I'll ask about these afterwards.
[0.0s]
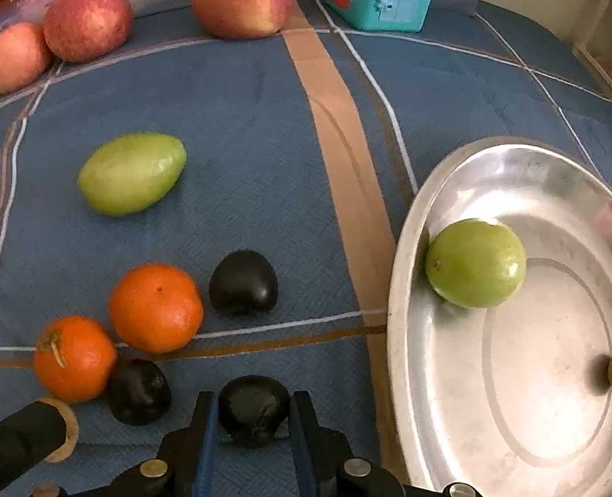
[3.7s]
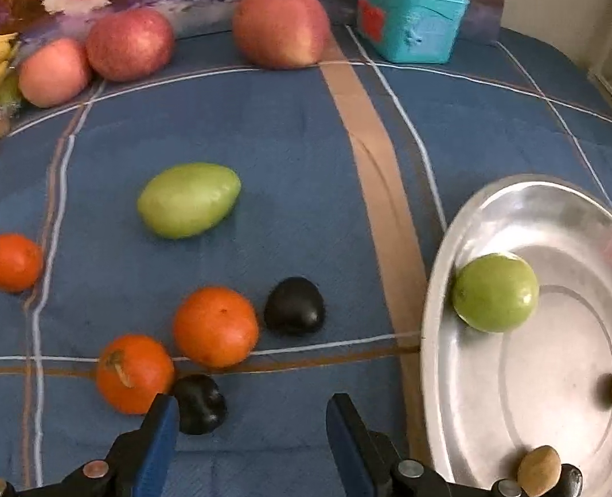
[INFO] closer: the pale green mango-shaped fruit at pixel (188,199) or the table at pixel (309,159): pale green mango-shaped fruit
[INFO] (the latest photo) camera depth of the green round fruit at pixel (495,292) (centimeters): 14.4
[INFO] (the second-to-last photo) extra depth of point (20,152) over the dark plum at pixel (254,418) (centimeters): 6.9
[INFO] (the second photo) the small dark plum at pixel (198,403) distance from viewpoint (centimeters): 12.9
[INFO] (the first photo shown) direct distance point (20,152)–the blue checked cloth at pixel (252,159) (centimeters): 16.4
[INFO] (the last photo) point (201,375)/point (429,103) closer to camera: point (201,375)
